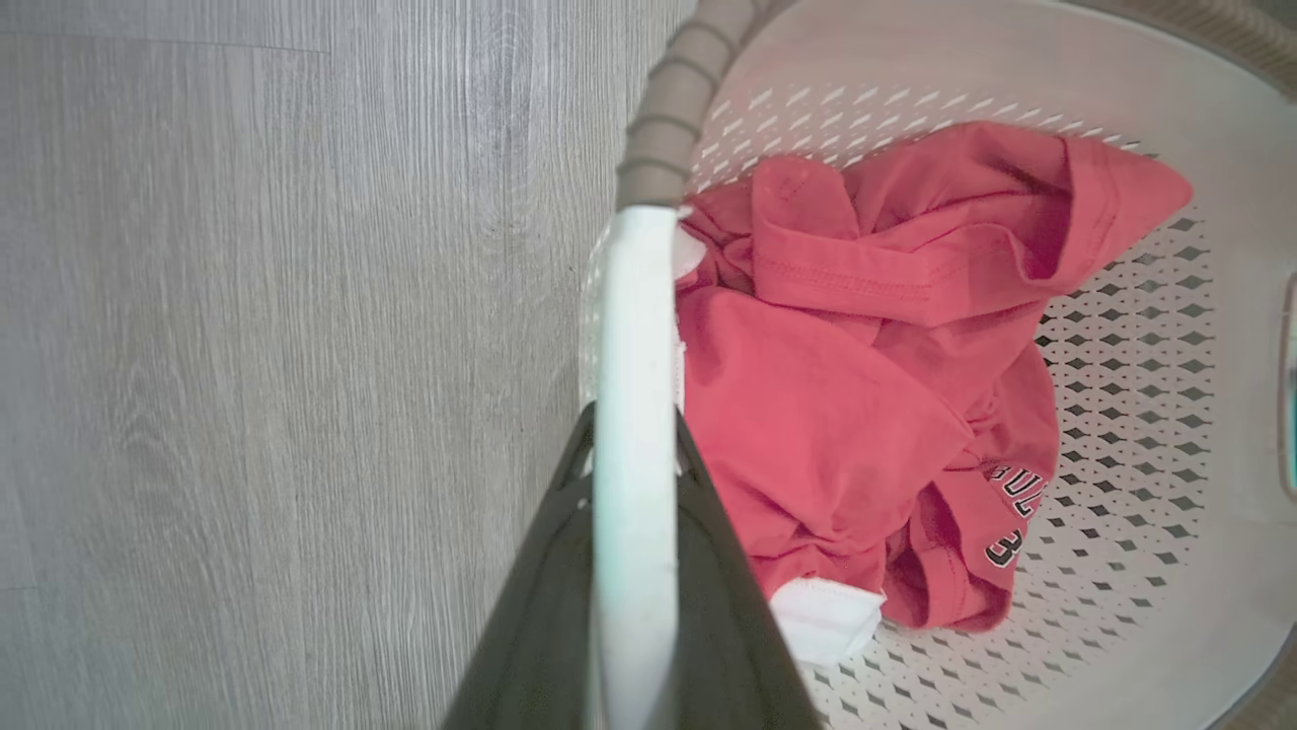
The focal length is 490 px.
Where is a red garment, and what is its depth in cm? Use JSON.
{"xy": [866, 292], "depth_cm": 17.4}
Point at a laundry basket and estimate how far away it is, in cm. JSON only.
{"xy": [1141, 635], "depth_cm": 18.2}
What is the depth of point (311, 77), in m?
0.284
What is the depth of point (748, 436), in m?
0.167
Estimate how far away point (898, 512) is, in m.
0.186
